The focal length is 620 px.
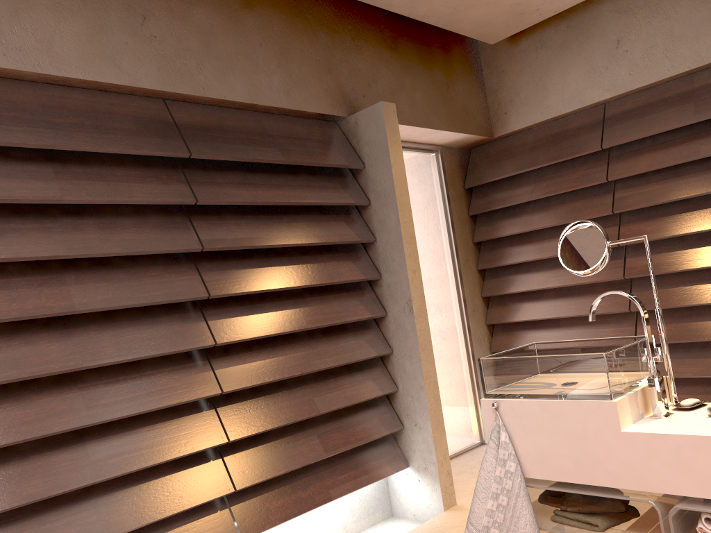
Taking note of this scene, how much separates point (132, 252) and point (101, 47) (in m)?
0.81

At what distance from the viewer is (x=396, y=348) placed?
306 cm

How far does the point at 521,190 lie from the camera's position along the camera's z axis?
3.98 m

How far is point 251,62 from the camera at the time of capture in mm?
2827

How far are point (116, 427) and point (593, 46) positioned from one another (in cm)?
326

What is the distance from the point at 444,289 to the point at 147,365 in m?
2.19

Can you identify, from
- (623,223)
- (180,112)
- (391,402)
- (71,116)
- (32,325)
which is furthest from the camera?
(623,223)

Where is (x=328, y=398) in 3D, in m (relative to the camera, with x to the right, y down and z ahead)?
(-0.12, 0.60, 2.79)

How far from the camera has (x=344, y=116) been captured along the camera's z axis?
3.19 m

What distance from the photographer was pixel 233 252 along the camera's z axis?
2.64 m

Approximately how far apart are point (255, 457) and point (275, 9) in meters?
2.08

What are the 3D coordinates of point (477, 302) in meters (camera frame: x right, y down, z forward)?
(0.83, 0.24, 4.18)

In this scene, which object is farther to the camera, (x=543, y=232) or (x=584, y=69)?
(x=543, y=232)

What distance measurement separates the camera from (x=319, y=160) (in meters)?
2.93

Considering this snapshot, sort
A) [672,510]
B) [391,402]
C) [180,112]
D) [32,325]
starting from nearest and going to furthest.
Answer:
1. [672,510]
2. [32,325]
3. [180,112]
4. [391,402]

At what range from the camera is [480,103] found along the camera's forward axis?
4.10 meters

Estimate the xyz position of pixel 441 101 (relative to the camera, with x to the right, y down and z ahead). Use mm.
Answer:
(529, -1018, 3800)

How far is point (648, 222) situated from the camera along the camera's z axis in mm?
3440

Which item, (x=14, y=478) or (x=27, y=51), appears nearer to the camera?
(x=14, y=478)

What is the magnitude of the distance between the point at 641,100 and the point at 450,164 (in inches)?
48.4

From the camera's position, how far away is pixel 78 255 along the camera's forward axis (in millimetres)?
2099

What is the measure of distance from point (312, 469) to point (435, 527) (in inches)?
23.6

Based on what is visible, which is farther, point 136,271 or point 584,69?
point 584,69
